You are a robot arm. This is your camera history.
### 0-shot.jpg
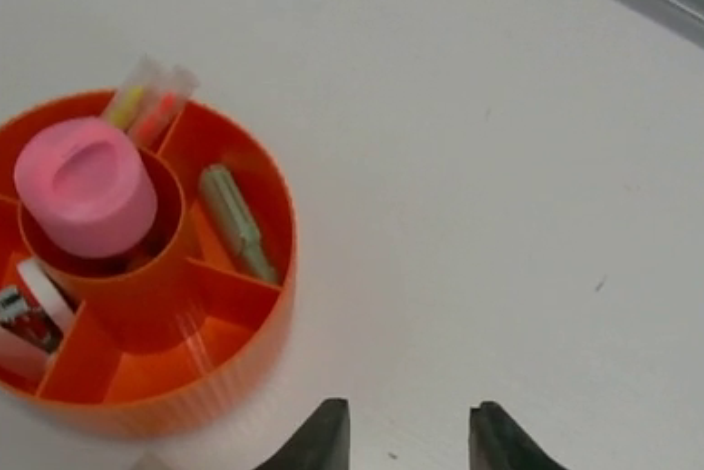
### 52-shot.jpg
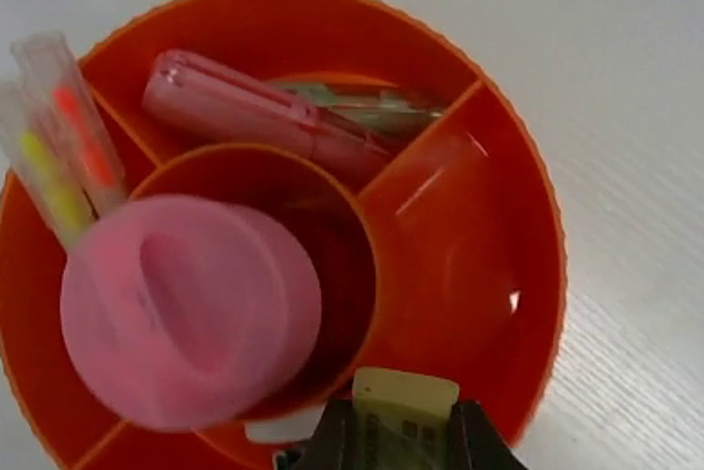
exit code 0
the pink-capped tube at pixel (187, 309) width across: 4.7 cm.
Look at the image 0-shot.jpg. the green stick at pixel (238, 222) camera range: 35.0 cm.
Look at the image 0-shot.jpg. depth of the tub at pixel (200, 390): 28.8 cm.
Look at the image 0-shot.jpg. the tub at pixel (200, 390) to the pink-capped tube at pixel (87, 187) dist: 9.1 cm.
